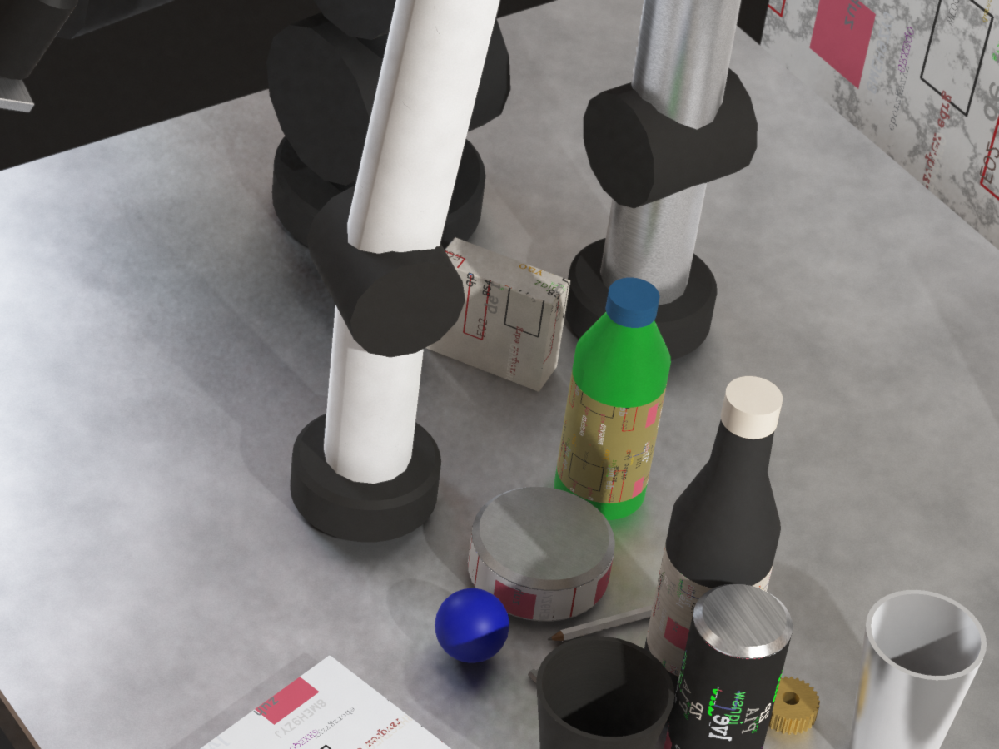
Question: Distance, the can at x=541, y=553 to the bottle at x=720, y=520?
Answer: 0.17 meters or so.

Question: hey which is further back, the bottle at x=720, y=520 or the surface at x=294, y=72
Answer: The surface at x=294, y=72 is more distant.

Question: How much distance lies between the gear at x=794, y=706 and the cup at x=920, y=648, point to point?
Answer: Roughly 0.08 meters in a straight line.

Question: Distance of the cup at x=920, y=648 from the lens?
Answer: I'd say 1.55 meters.

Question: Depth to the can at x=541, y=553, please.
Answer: Maybe 1.62 meters.

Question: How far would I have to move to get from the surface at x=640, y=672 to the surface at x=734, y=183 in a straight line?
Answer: approx 0.54 meters

